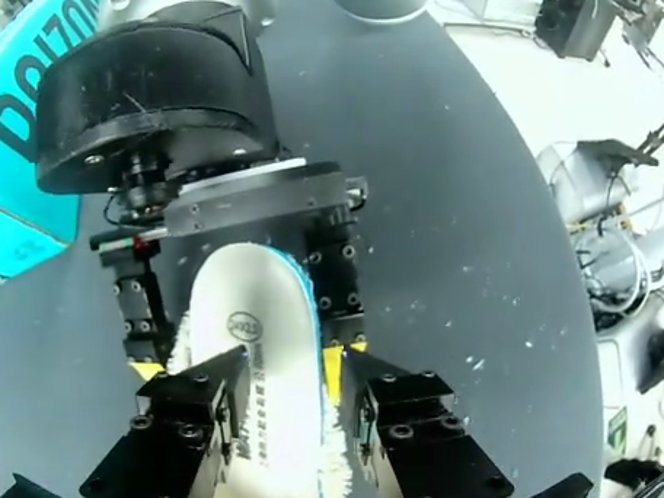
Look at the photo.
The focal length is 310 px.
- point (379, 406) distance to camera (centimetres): 7.5
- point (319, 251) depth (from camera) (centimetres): 12.8
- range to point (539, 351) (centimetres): 15.5
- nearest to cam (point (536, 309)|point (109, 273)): point (536, 309)
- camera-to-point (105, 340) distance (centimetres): 17.3
